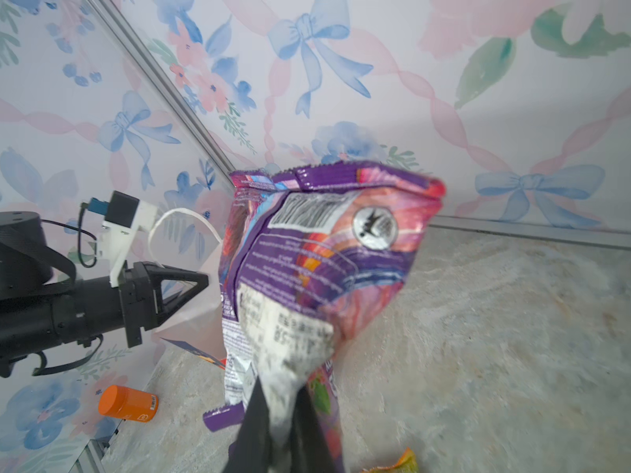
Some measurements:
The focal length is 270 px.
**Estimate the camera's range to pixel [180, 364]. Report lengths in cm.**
approximately 60.0 centimeters

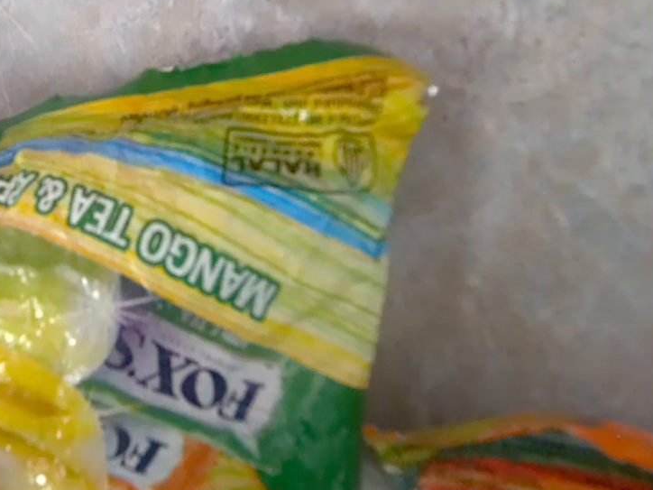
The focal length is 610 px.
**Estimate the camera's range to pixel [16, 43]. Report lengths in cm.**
approximately 11.5 centimeters

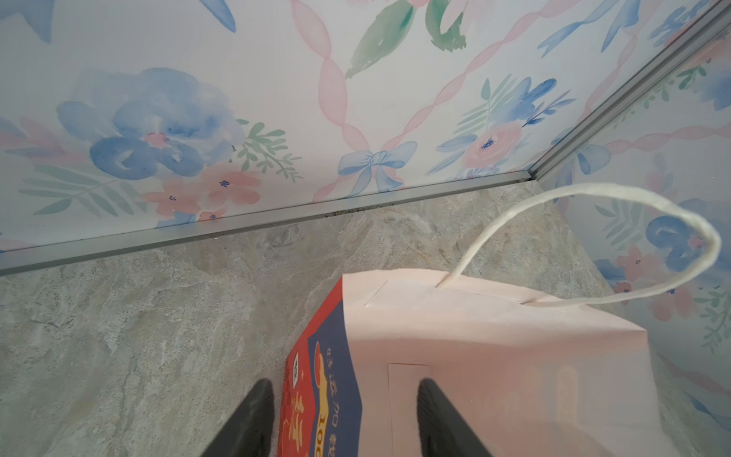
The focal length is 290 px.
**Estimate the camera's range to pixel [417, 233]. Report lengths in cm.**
approximately 53.1 centimeters

